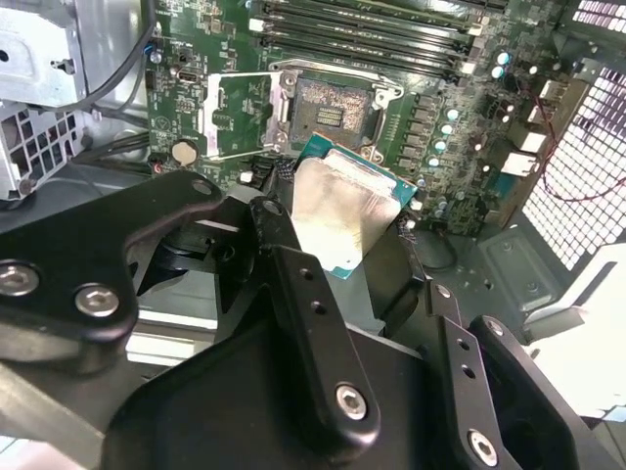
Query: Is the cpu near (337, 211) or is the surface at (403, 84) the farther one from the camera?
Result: The surface at (403, 84).
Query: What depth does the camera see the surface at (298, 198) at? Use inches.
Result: 6 inches.
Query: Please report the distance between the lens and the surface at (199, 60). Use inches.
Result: 11 inches.
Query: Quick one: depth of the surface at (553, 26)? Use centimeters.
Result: 27 centimeters.
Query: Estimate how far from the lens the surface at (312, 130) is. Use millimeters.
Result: 309 millimeters.
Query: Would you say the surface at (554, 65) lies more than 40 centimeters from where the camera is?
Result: No.
